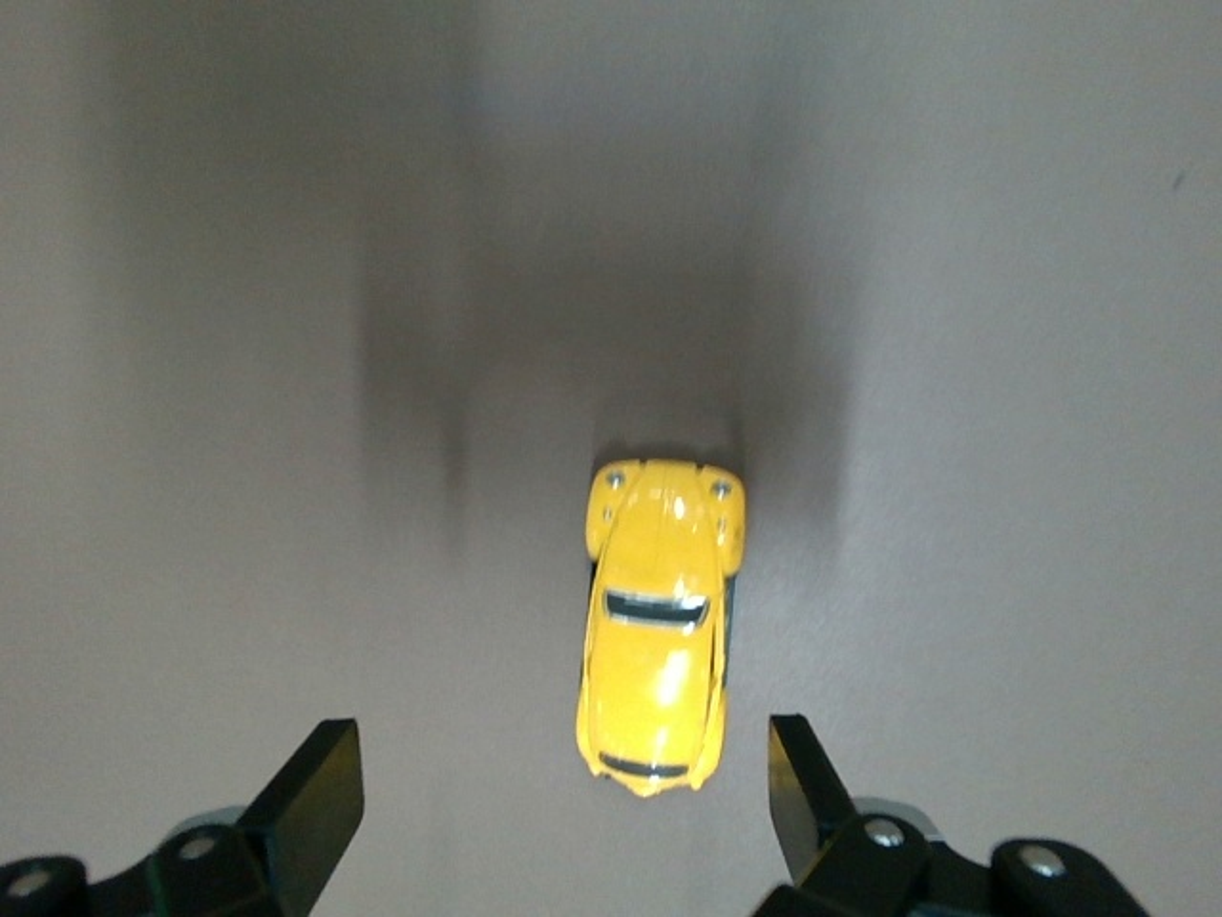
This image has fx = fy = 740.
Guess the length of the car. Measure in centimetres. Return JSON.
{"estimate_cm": 9.3}

